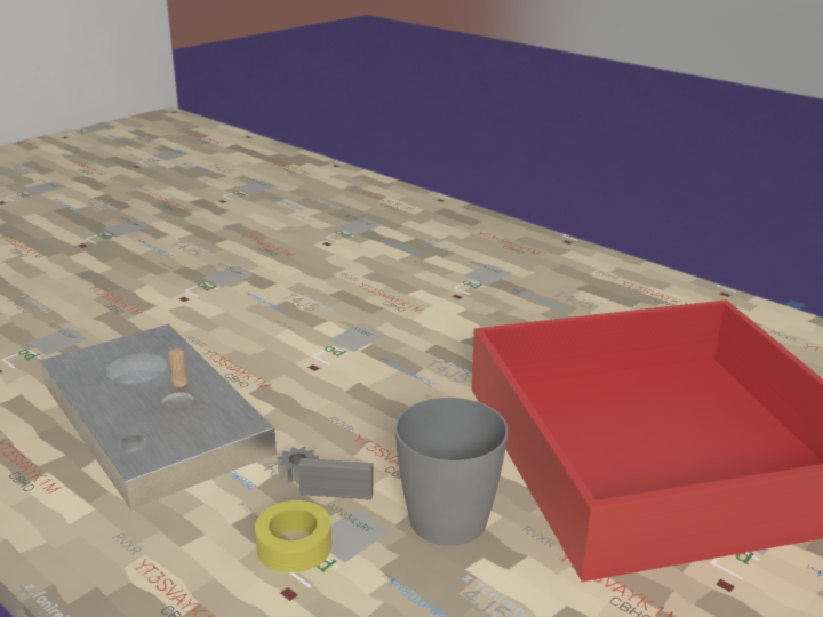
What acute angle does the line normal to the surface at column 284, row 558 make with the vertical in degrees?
about 90 deg
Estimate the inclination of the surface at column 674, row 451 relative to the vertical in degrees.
about 90 deg
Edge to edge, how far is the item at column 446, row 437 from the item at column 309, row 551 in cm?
about 5.2 cm
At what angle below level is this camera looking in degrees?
about 27 deg
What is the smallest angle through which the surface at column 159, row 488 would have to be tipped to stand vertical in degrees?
about 0 deg
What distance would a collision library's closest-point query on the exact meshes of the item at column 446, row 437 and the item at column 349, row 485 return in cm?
about 2.6 cm
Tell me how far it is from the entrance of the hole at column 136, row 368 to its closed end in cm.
about 1.7 cm
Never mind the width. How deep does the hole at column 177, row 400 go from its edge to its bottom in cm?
about 0.4 cm
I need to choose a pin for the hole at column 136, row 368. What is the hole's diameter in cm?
about 4.9 cm
